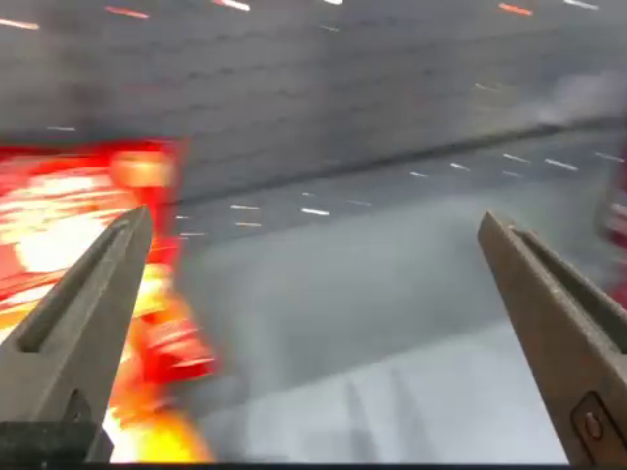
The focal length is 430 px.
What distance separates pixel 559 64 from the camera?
0.51 meters

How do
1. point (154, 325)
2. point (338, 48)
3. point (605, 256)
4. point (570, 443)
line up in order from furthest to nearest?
point (605, 256) → point (338, 48) → point (154, 325) → point (570, 443)

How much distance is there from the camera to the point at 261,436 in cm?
28.1

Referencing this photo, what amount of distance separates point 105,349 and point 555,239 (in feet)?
1.69

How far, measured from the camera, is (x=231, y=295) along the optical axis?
1.248 ft

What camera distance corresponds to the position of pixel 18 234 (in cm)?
28.2

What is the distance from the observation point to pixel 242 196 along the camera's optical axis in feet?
1.40

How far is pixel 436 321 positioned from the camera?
1.220 ft

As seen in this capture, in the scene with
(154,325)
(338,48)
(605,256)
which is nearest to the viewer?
(154,325)

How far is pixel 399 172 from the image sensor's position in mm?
489

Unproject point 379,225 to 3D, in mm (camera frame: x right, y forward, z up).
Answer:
(71, 477, 11)

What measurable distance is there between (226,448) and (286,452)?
0.04 metres

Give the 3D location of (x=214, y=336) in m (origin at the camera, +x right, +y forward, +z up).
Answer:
(-0.081, 0.344, -0.083)

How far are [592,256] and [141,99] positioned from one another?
0.48m

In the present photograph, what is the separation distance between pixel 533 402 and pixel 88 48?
419 millimetres

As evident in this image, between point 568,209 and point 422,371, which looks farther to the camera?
point 568,209

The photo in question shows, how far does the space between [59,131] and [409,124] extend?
338 millimetres

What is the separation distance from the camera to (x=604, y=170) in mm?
615

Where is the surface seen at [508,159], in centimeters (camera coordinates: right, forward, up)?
(24.0, 54.5, 9.3)

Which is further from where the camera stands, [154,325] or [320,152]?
[320,152]

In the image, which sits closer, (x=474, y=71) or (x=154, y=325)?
(x=154, y=325)

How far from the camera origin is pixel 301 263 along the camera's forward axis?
420 mm

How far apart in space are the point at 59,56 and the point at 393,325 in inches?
13.19
